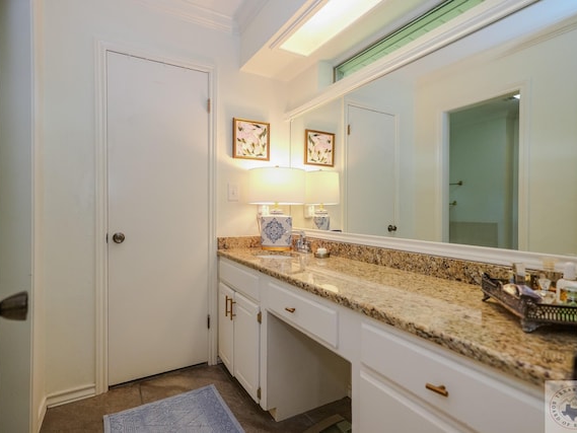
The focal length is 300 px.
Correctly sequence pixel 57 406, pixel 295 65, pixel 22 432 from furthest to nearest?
1. pixel 295 65
2. pixel 57 406
3. pixel 22 432

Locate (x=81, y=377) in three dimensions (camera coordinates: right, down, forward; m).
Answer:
(-1.23, 0.96, 1.72)

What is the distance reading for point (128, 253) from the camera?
6.09 feet

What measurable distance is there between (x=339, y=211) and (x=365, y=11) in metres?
1.13

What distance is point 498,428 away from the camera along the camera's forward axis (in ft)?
2.06

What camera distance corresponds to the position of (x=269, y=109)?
2.38 metres

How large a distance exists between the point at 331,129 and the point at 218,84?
0.89 metres

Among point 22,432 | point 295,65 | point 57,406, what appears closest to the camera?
point 22,432

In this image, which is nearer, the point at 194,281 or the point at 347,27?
the point at 347,27

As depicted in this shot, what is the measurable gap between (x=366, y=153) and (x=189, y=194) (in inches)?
47.6

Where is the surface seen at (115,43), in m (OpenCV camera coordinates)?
(-1.08, -1.07, 1.80)

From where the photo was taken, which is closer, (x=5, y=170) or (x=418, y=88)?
(x=5, y=170)

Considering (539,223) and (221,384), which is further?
(221,384)

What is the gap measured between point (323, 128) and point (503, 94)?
1100mm

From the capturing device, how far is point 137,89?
187 cm

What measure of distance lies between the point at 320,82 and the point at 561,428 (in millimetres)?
2080

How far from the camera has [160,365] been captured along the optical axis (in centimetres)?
196

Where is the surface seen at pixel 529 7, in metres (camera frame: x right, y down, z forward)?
(0.84, -0.73, 1.06)

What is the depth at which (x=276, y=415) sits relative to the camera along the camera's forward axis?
155 centimetres

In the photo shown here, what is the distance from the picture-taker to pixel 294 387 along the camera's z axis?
1.59m

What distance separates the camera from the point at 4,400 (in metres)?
1.24

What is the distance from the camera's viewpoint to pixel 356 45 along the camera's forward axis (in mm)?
1924

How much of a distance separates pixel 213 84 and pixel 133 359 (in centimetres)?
194
